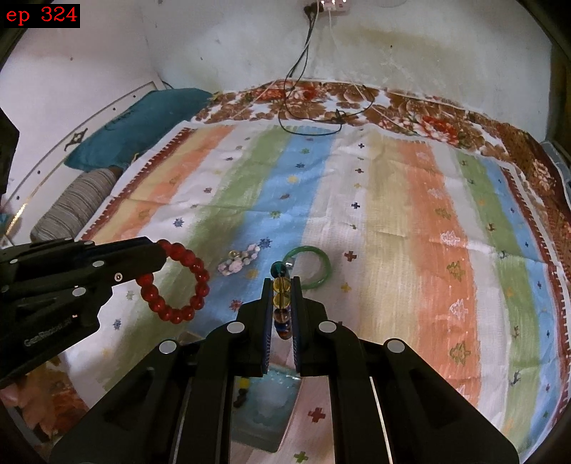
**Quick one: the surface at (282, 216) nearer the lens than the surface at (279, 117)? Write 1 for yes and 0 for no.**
1

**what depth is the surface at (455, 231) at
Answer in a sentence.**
The camera is 12.9 inches from the surface at (455, 231).

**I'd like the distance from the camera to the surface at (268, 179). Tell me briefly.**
About 18.6 inches from the camera.

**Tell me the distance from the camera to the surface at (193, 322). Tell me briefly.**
Approximately 10.9 inches.

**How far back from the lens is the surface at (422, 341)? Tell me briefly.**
About 8.7 inches.

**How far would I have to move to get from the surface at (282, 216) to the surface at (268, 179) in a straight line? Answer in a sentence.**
The distance is about 4.8 inches.

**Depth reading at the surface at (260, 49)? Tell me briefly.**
27.7 inches or so.

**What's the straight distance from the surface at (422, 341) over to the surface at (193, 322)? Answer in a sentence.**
That's roughly 12.5 inches.

